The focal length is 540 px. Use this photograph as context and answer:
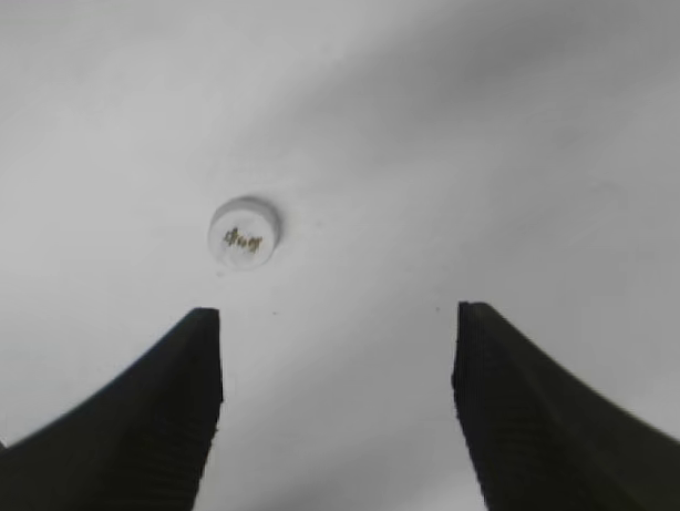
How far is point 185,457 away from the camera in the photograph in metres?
0.098

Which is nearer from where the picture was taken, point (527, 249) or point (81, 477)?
point (81, 477)

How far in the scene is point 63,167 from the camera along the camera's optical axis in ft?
0.746

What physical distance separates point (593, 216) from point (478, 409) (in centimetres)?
16.4

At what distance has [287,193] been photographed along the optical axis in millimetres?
233

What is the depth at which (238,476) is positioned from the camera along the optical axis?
1.006 feet

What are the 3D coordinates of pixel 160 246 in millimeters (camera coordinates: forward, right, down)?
(244, -80, -4)

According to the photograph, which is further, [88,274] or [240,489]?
[240,489]

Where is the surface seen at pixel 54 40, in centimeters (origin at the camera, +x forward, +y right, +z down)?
(20.4, -10.7, -8.1)

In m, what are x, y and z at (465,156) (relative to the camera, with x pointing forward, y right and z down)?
(0.225, 0.053, -0.041)

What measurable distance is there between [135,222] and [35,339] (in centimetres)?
8.3

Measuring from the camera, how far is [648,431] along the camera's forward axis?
74 millimetres

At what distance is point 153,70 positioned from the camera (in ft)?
0.686

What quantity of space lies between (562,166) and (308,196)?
108mm

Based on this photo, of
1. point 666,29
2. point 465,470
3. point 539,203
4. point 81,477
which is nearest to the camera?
point 81,477

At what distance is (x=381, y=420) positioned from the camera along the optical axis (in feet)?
0.953

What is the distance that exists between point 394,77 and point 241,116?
0.206 ft

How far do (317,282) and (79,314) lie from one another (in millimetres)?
113

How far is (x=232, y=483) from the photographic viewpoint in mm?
309

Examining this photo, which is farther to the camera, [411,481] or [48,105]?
[411,481]

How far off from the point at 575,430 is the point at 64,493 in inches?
2.47

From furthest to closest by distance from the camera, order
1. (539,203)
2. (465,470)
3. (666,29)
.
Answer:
(465,470) → (539,203) → (666,29)

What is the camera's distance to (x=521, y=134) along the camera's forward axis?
221 millimetres
